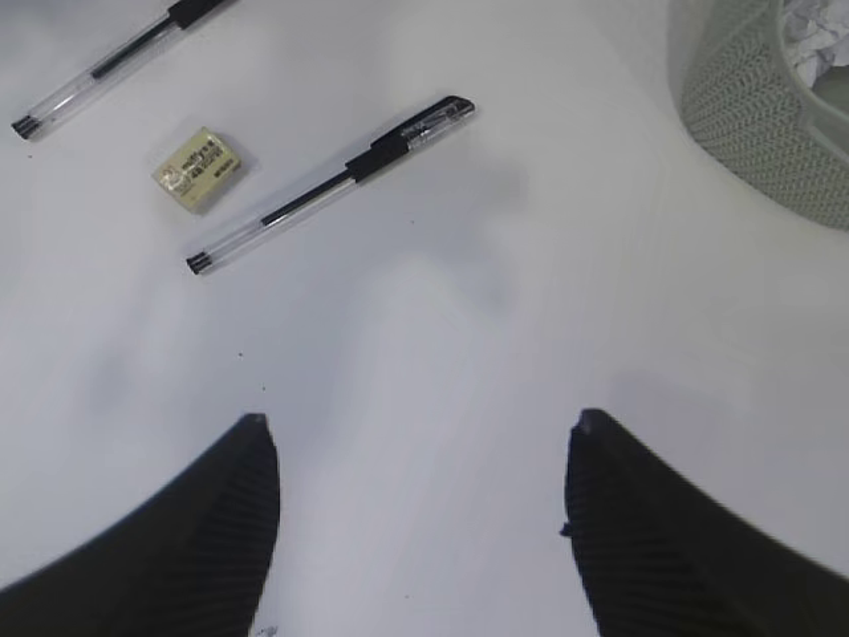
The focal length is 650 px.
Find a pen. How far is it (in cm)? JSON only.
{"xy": [419, 132], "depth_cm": 31.0}
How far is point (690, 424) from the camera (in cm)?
32.6
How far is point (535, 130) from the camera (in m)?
0.325
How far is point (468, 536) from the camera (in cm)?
30.3
